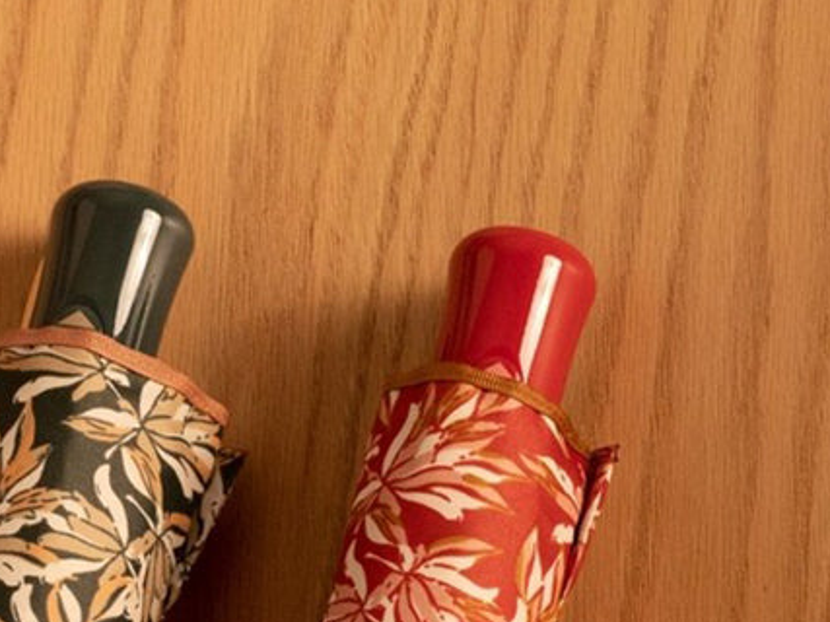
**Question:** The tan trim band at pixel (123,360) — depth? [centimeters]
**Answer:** ~110.5 centimeters.

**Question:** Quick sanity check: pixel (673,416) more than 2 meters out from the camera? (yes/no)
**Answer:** No.

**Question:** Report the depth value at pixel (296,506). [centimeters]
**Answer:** ~116.4 centimeters.

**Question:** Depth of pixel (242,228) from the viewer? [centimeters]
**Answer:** ~118.5 centimeters.

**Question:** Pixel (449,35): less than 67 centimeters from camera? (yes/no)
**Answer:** No.

